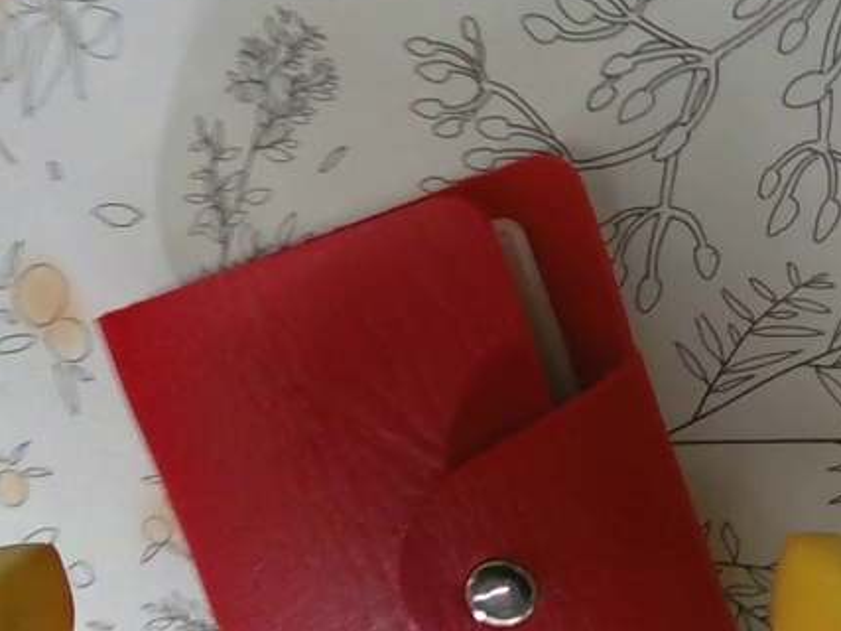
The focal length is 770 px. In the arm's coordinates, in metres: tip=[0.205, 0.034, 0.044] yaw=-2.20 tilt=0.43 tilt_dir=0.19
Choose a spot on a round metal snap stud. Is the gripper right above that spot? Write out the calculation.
Round metal snap stud: pixel (501, 592)
Spot straight below the gripper: (451, 531)
Offset right in the picture ≈ 0.008 m
Offset up in the picture ≈ -0.007 m
Picture right, in the arm's axes = (cos(yaw), sin(yaw)) = (cos(-2.20), sin(-2.20)) = (-0.589, -0.808)
Picture up, in the arm's axes = (-sin(yaw), cos(yaw)) = (0.808, -0.589)
Move = offset right × picture right + offset up × picture up = 0.008 × (-0.589, -0.808) + (-0.007) × (0.808, -0.589) = (-0.010, -0.002) m
New position = tip + move = (0.205, 0.034) + (-0.010, -0.002) = (0.195, 0.032) m
Distance to move = √((-0.010)² + (-0.002)²) = 0.010 m
Lined up (within 0.02 m)? 0.010 < 0.02, so yes
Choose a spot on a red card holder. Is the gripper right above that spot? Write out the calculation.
Red card holder: pixel (353, 424)
Spot straight below the gripper: (451, 531)
Offset right in the picture ≈ -0.016 m
Offset up in the picture ≈ 0.013 m
Picture right, in the arm's axes = (cos(yaw), sin(yaw)) = (cos(-2.20), sin(-2.20)) = (-0.589, -0.808)
Picture up, in the arm's axes = (-sin(yaw), cos(yaw)) = (0.808, -0.589)
Move = offset right × picture right + offset up × picture up = -0.016 × (-0.589, -0.808) + 0.013 × (0.808, -0.589) = (0.020, 0.005) m
New position = tip + move = (0.205, 0.034) + (0.020, 0.005) = (0.225, 0.039) m
Distance to move = √(0.020² + 0.005²) = 0.021 m
Lined up (within 0.02 m)? 0.021 ≥ 0.02, so no
